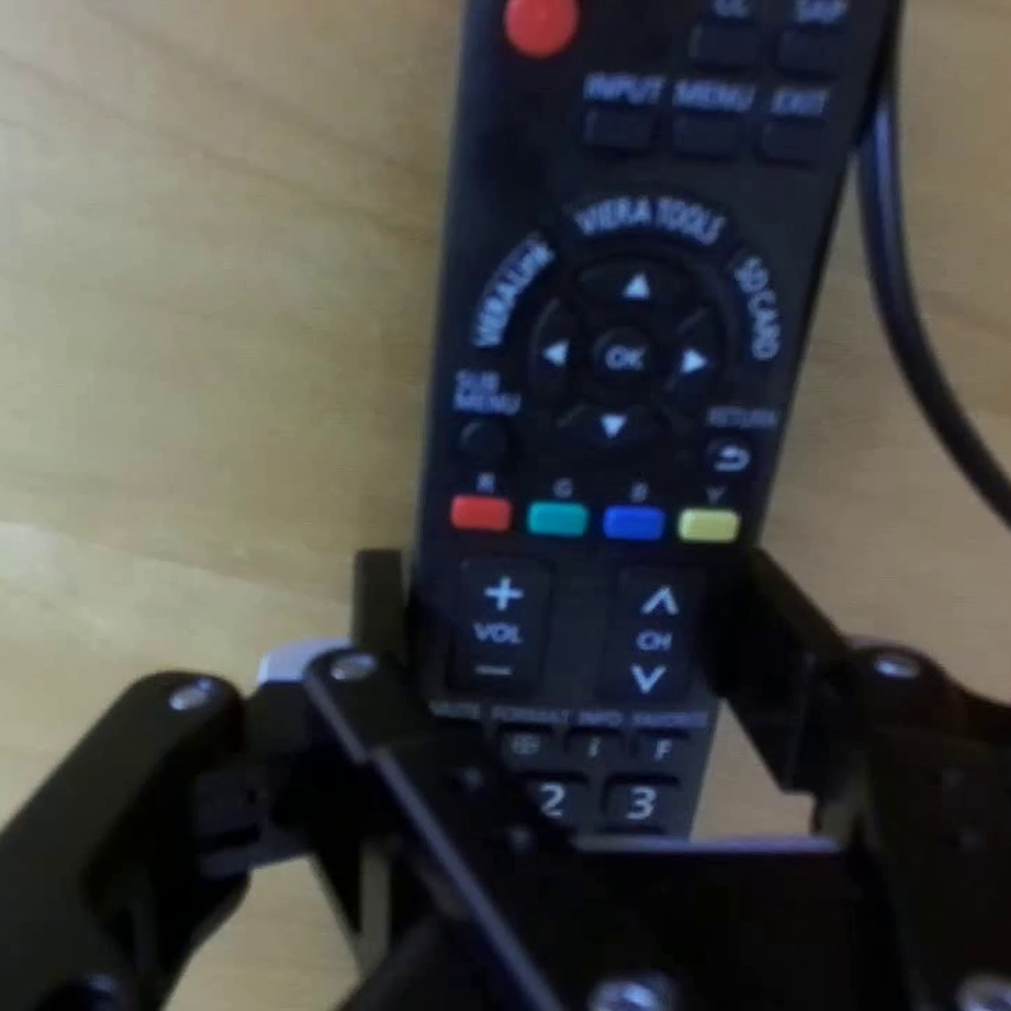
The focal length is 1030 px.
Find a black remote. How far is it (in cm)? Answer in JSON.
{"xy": [660, 114], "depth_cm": 12.9}
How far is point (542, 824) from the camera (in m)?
0.09
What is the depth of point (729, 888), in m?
0.09
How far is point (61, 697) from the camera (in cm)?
19.0
